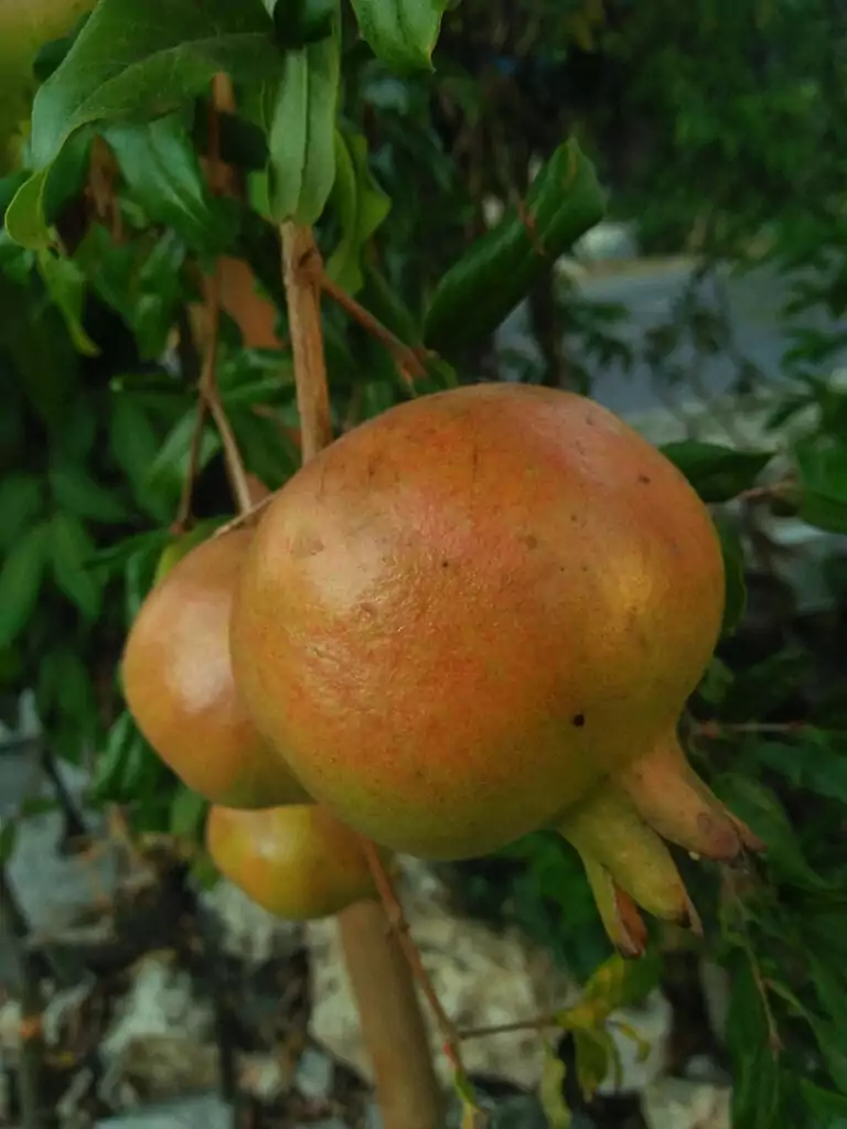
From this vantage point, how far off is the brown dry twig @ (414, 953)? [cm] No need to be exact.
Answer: 39 cm
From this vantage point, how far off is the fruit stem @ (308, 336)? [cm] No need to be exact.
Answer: 32 cm
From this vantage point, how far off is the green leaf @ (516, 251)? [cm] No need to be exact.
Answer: 38 cm
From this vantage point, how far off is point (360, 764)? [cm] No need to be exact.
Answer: 28 cm
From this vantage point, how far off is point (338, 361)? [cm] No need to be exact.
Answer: 42 cm
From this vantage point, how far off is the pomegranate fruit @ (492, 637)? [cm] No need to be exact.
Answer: 27 cm
